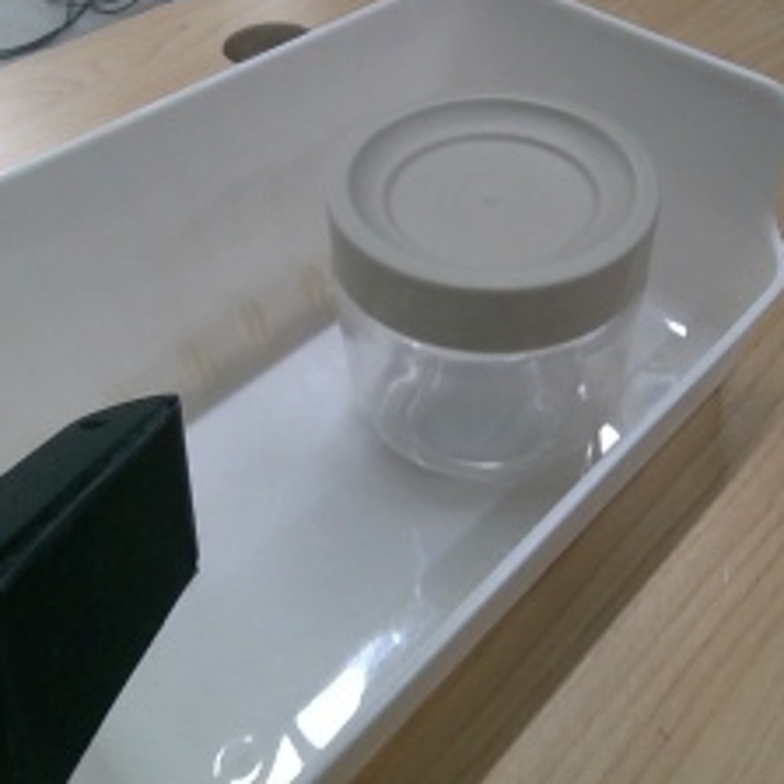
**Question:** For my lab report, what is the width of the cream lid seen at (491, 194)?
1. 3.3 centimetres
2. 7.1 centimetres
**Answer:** 2.

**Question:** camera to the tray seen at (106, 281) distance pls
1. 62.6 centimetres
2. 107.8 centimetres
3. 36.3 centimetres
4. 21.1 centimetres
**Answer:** 4.

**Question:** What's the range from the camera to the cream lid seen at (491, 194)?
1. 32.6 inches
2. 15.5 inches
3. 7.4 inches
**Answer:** 3.

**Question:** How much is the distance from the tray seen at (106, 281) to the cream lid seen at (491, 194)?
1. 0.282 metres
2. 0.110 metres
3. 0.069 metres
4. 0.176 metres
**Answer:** 2.

